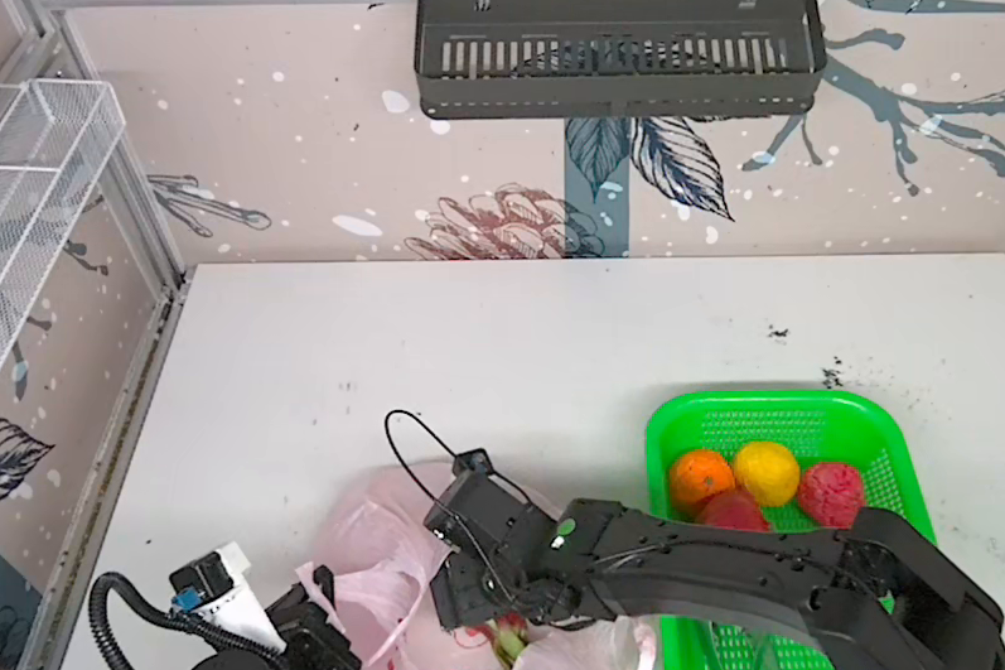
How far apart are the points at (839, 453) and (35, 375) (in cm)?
87.4
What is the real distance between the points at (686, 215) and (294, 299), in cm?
54.4
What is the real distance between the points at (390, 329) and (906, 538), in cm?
79.6
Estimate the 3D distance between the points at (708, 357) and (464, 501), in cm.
53.7
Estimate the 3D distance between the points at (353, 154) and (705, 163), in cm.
44.9
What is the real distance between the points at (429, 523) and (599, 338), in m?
0.510
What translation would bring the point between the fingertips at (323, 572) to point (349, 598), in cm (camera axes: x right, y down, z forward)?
2.3, 2.2, -0.3
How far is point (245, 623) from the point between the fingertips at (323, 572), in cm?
11.0
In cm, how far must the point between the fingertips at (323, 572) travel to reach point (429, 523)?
13.2
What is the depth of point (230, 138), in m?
1.131
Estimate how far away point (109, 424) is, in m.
1.153
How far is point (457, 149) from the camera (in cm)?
115.7
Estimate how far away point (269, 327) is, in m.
1.213
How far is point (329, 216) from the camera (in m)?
1.243
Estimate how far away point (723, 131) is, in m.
1.156
